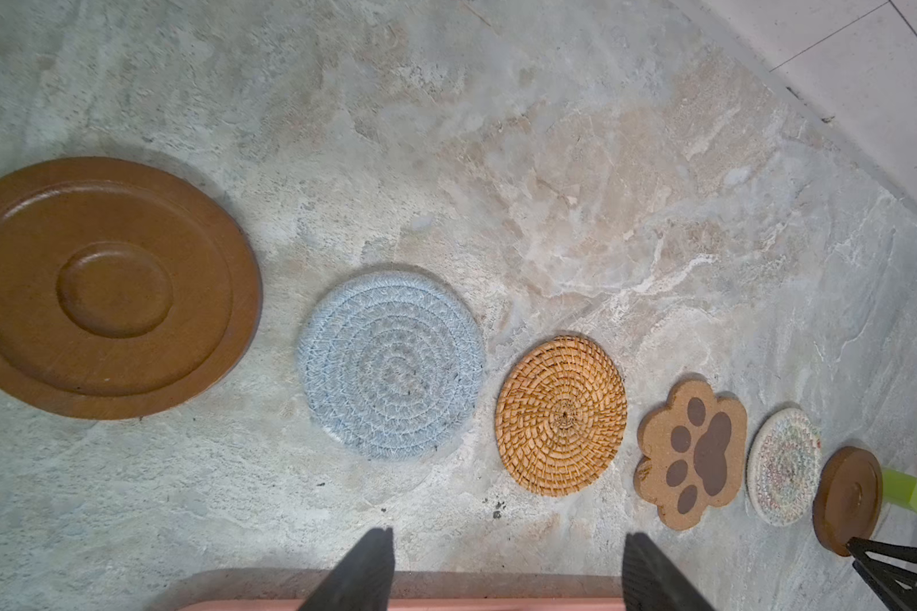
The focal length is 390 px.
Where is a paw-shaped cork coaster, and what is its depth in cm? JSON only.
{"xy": [690, 434], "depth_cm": 31.8}
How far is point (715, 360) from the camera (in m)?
0.33
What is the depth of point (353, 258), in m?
0.22
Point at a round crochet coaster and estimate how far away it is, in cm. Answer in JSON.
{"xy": [392, 336], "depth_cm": 22.4}
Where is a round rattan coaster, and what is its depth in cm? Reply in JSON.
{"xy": [560, 420], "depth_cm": 27.1}
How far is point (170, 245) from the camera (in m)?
0.18
